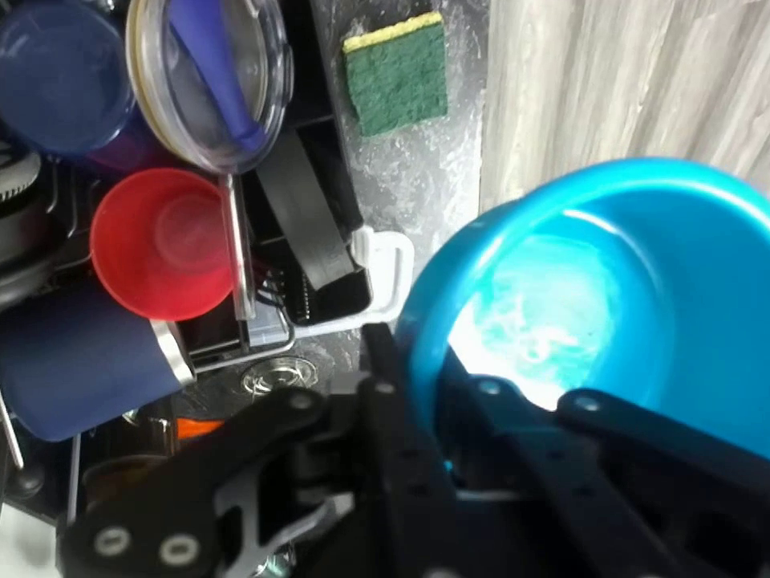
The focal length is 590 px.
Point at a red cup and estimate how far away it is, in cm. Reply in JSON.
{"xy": [160, 255], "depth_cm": 35.8}
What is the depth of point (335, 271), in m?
0.266
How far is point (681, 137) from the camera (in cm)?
179.3
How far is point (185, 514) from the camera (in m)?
0.089
